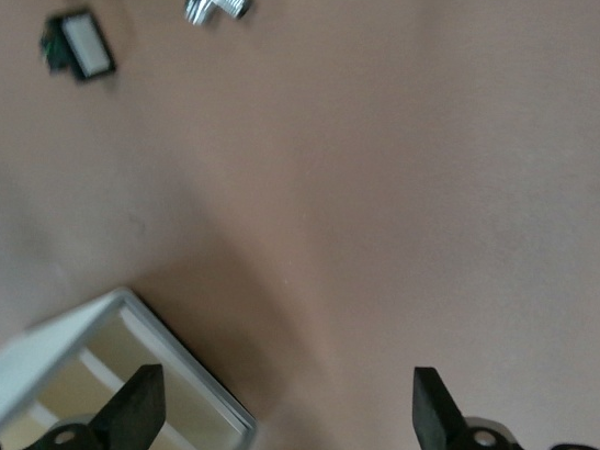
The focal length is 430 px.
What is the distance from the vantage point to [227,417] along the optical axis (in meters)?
0.585

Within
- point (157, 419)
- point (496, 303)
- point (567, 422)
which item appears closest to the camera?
point (157, 419)

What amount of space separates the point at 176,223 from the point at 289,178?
0.149 m

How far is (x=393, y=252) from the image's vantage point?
359 millimetres

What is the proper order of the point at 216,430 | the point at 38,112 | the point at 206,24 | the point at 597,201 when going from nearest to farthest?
1. the point at 597,201
2. the point at 206,24
3. the point at 38,112
4. the point at 216,430

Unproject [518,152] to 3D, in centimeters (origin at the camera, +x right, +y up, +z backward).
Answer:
(14.5, 4.8, -27.7)

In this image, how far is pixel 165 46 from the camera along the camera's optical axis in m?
0.334

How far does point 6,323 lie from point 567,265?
32.67 inches

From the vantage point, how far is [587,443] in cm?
39.6

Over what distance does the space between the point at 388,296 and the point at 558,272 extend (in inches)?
5.51

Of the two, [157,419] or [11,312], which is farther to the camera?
[11,312]

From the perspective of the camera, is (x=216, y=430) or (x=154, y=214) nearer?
(x=154, y=214)

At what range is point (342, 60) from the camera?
28.9 centimetres

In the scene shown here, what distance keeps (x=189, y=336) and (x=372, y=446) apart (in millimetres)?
273

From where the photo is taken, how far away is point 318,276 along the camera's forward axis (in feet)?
1.333

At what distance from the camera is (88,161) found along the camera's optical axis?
0.438 m

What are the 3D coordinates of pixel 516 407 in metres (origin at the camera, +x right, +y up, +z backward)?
(0.212, -0.179, -0.405)

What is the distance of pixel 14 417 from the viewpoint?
39.8cm

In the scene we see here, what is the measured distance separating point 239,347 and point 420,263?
26.8cm

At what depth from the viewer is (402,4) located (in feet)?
0.843

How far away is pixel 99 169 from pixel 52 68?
0.342 feet

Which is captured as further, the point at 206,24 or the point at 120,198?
the point at 120,198

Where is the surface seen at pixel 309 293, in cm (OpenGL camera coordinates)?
(1.0, -6.8, -42.3)
